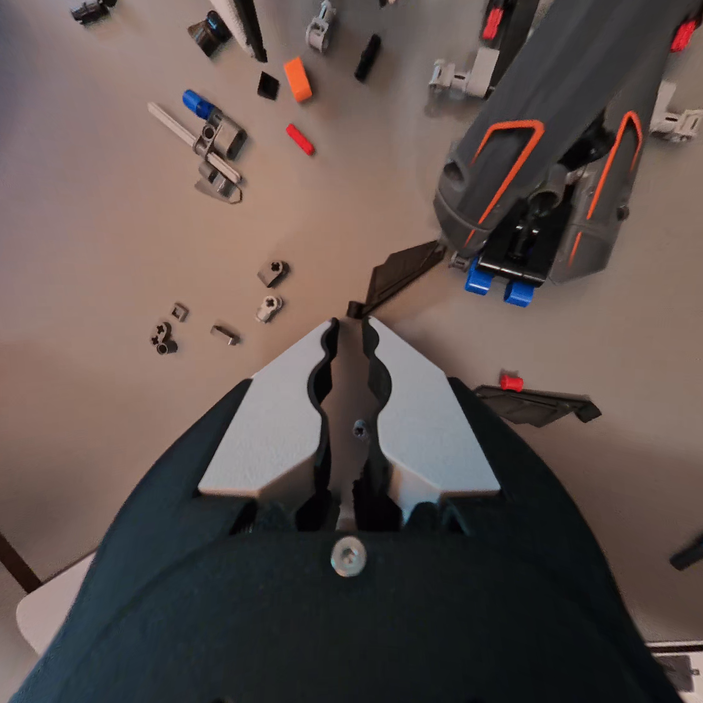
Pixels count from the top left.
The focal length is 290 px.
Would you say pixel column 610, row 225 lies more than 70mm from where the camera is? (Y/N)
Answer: Y
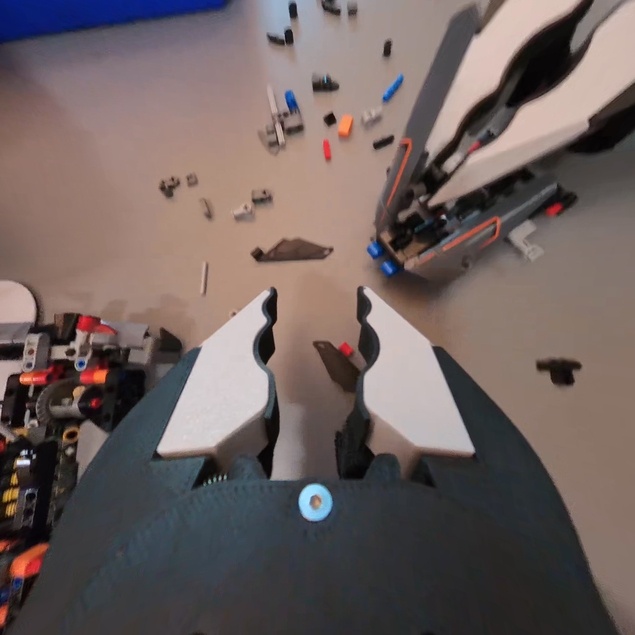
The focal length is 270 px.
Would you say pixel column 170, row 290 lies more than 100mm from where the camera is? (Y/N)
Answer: Y
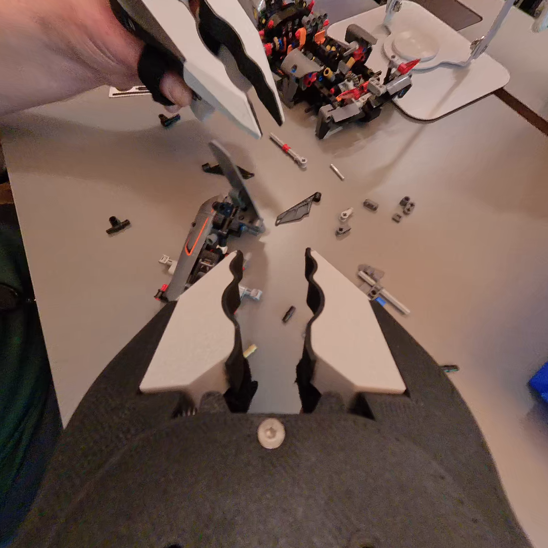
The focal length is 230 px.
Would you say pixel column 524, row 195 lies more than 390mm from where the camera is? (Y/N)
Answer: N
